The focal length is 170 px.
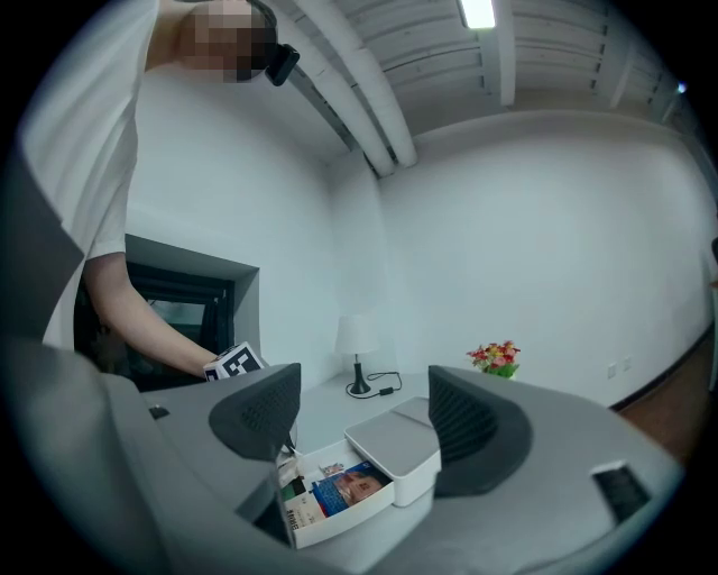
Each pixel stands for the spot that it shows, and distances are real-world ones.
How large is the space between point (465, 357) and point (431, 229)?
0.860m

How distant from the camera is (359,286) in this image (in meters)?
1.135

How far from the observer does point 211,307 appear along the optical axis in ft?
2.318

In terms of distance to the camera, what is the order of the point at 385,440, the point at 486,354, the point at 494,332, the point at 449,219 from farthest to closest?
the point at 449,219 > the point at 494,332 > the point at 486,354 > the point at 385,440

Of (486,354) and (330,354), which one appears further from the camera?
(330,354)

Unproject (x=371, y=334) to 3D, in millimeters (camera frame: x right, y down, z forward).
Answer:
(48, 220, 745)

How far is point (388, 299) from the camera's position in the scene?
1.026 m

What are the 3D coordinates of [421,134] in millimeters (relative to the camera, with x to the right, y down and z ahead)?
(529, -1330, 1150)

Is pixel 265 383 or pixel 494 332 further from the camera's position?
pixel 494 332

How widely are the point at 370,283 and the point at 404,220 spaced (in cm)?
55.6

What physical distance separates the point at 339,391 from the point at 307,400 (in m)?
0.158

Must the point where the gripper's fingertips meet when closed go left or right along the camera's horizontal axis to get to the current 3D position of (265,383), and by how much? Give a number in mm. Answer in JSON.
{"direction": "left", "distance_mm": 34}

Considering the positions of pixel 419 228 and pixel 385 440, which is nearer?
pixel 385 440

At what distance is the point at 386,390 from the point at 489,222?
1.166 metres

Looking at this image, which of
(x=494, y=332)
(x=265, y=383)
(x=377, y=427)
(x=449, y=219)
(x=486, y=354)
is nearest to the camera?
(x=265, y=383)

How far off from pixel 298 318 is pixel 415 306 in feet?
2.328

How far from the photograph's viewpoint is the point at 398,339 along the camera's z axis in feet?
3.175

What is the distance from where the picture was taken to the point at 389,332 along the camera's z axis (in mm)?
971

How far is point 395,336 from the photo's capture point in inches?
37.40

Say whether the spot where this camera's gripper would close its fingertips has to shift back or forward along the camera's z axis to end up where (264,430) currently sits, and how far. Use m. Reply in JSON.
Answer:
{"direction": "back", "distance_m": 0.055}

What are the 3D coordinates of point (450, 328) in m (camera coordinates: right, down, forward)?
(0.537, 0.260, 0.935)

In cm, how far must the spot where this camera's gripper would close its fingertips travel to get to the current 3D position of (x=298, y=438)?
52.1

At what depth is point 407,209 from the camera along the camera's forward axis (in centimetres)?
121.9

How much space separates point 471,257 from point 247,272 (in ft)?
4.133

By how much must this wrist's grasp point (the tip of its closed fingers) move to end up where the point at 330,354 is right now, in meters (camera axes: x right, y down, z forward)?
(-0.183, 0.374, 0.887)

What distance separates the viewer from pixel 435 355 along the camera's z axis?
3.066 ft

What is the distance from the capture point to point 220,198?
56.6 centimetres
